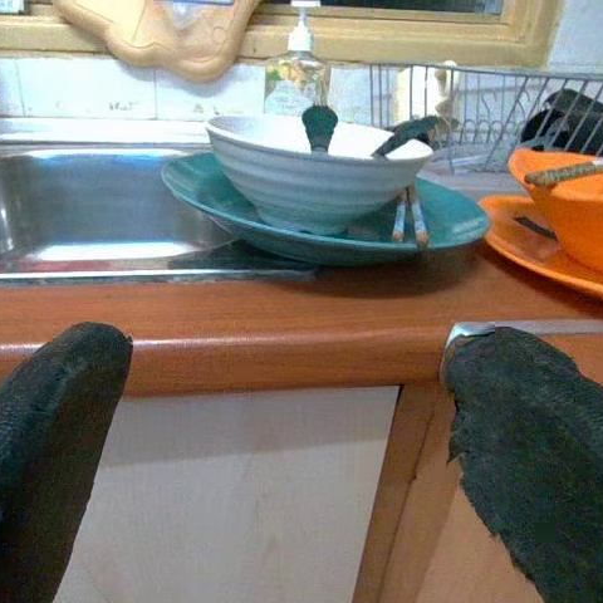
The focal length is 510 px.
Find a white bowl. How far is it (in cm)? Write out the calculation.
Position in the image: (299, 189)
Opposite edges: (222, 166), (405, 187)
Size in the image = sqrt((405 - 222)**2 + (187 - 166)**2) = 184 px
True size ~ 12.1 cm
Depth = focal length * true size / size in the image = 510 * 12.1 / 184 = 33.5 cm
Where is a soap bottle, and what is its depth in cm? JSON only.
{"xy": [297, 76], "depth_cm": 60.7}
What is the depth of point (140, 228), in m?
0.699
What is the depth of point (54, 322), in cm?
26.2
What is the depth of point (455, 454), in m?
0.093
